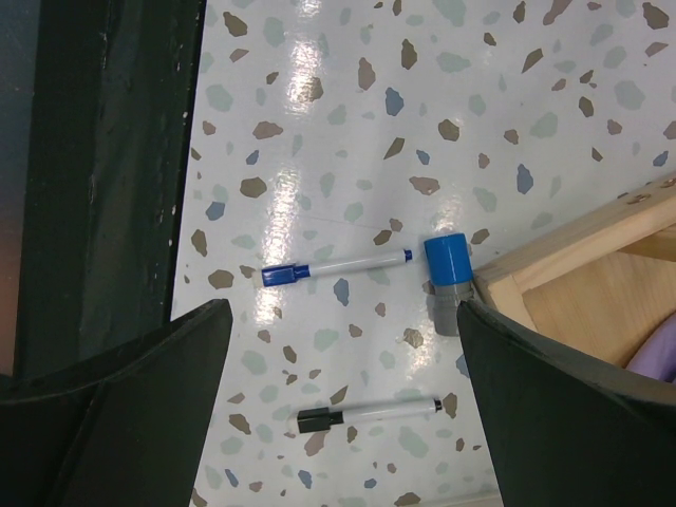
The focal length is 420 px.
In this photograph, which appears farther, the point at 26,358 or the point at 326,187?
the point at 26,358

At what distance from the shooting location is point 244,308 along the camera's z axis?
30.4 cm

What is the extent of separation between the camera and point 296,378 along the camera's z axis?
0.308 m

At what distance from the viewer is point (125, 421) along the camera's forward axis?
8.1cm

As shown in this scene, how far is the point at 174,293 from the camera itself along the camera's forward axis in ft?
1.005

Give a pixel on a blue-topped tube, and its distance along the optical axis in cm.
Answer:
(446, 277), 26.6 cm

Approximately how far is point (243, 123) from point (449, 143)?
14.3 centimetres

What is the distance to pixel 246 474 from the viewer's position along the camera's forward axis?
31.9cm

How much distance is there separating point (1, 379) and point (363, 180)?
1.039ft

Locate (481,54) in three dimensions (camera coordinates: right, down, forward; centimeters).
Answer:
(8.9, -13.6, 27.4)

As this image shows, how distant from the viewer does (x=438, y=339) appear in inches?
11.70

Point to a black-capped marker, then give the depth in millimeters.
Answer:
(368,413), 302 millimeters

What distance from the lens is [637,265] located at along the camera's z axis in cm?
27.6

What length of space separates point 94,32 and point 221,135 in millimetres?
111

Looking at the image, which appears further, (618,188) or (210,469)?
(210,469)

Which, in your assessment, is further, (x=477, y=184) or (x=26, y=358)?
(x=26, y=358)

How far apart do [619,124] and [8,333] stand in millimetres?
464

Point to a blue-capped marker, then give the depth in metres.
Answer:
(336, 267), 0.292 metres

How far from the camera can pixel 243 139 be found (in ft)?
0.954

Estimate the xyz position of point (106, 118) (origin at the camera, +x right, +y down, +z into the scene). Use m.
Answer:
(-0.169, -0.100, 0.290)
